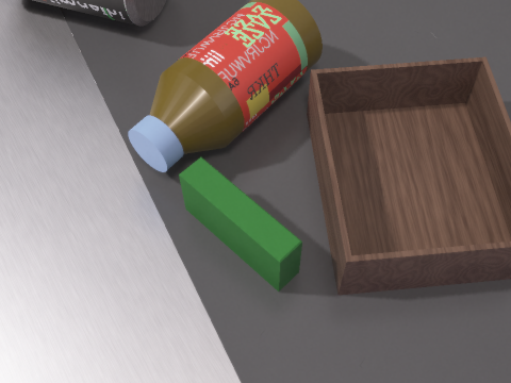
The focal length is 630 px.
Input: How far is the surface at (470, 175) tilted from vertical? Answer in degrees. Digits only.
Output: 90
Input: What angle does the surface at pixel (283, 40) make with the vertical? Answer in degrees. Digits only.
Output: 50
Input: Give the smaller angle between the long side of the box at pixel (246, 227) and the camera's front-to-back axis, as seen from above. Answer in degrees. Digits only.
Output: 44
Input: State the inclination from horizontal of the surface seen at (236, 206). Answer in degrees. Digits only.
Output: 0
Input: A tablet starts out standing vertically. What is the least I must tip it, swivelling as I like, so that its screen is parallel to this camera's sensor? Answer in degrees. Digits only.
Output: 57
